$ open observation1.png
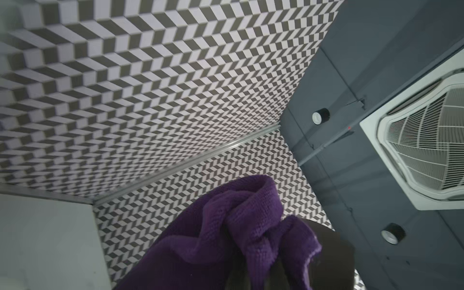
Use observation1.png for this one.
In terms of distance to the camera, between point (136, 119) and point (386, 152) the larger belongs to point (386, 152).
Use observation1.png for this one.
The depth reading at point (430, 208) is 108.7 cm.
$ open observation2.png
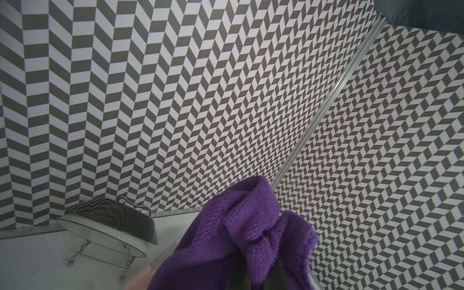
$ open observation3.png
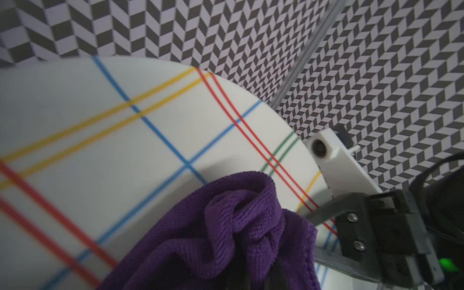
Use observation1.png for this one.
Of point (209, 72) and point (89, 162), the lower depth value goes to point (209, 72).
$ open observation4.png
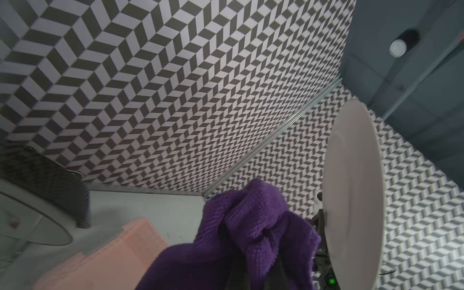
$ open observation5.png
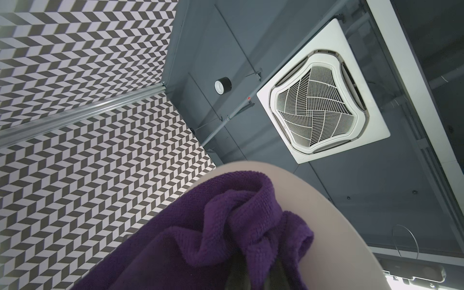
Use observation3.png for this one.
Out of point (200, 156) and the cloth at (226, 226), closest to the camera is the cloth at (226, 226).
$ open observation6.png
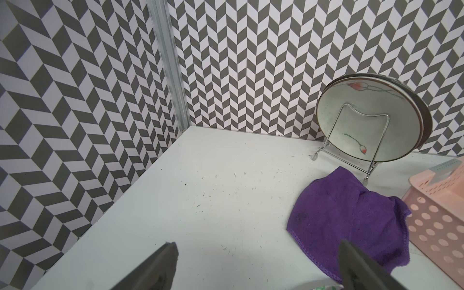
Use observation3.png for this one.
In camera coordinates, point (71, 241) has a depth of 6.7 cm.
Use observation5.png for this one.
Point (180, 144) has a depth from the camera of 74.3 cm.
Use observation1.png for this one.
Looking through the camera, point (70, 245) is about 54.3 cm away.
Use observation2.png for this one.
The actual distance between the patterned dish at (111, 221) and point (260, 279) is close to 37.3 cm.
